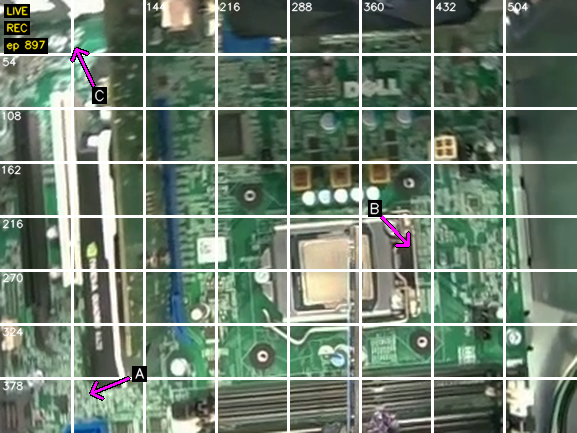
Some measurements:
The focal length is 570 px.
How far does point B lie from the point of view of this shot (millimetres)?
Around 263 mm
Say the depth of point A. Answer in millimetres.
Around 266 mm
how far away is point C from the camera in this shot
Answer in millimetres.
Around 272 mm
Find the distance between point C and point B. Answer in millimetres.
Around 181 mm
